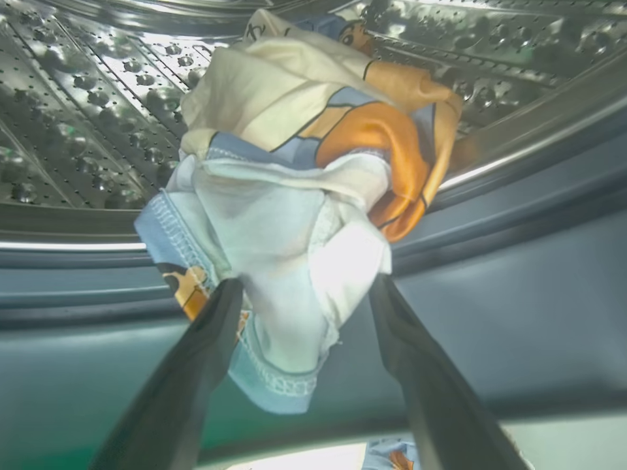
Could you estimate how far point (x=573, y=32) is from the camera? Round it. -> The depth is 18 centimeters.
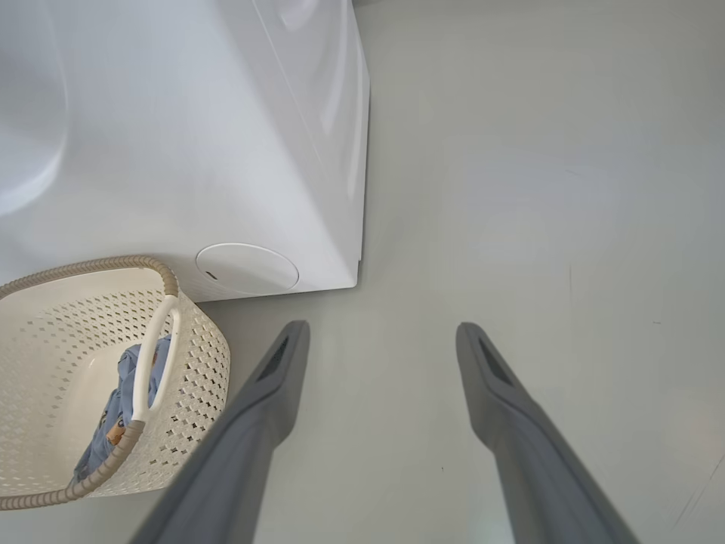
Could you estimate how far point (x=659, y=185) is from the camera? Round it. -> The depth is 41 centimeters.
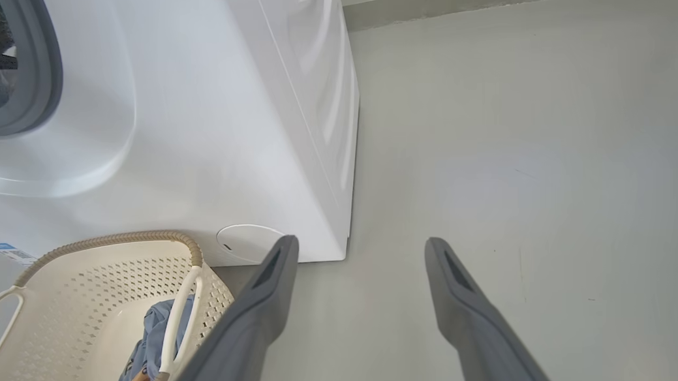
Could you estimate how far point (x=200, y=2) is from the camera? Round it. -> The depth is 19 centimeters.
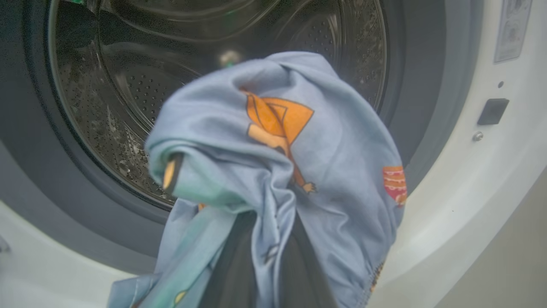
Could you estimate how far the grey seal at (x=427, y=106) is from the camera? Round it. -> The depth is 15 centimeters.
